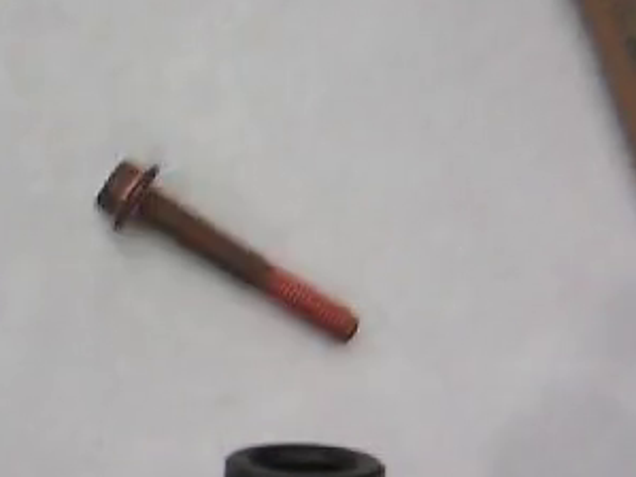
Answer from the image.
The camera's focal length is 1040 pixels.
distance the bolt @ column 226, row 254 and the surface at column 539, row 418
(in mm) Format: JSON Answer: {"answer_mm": 96}
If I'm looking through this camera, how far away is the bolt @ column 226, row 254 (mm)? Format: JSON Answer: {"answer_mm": 270}
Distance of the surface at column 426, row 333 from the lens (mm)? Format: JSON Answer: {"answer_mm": 283}
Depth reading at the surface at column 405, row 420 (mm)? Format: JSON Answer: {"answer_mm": 281}
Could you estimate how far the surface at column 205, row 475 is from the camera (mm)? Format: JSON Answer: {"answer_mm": 274}
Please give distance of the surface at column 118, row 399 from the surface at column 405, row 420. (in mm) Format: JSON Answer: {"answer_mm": 76}
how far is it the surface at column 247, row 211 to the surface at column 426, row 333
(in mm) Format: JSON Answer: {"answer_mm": 58}
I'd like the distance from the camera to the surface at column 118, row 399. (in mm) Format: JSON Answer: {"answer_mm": 273}
